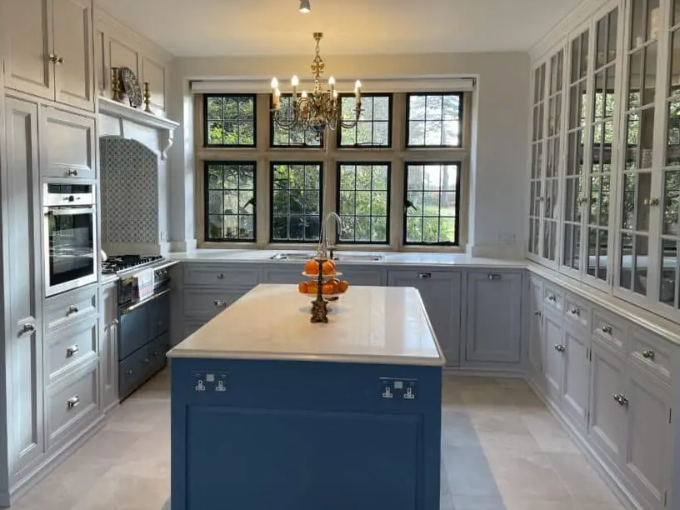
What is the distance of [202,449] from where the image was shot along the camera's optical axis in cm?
210

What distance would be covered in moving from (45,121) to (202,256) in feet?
7.35

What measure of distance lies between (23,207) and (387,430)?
79.1 inches

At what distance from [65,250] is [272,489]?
180cm

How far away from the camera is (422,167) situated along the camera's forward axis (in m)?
5.25

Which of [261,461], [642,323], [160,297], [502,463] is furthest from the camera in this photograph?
[160,297]

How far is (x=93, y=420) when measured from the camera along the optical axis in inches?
133

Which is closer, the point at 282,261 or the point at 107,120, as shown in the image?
the point at 107,120

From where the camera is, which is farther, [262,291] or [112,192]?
[112,192]

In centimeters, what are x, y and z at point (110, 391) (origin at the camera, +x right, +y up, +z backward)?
(-155, -92, -364)

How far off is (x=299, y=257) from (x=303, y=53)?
1819 millimetres

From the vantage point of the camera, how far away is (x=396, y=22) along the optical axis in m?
3.91

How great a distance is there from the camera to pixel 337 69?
486 centimetres

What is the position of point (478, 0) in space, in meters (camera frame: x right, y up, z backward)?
(0.88, 1.62, -3.46)

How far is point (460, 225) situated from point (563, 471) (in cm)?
262

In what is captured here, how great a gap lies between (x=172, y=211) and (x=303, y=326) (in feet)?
10.1

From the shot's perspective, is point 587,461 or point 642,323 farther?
point 587,461

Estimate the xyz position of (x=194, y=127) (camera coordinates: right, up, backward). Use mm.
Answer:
(-1428, 1246, -5277)

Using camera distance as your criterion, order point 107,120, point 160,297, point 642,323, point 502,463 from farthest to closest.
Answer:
point 160,297
point 107,120
point 502,463
point 642,323

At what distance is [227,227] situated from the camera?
543cm

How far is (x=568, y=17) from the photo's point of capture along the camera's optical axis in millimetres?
3728

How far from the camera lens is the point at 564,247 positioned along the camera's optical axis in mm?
3835

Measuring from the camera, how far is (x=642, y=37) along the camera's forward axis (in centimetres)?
276
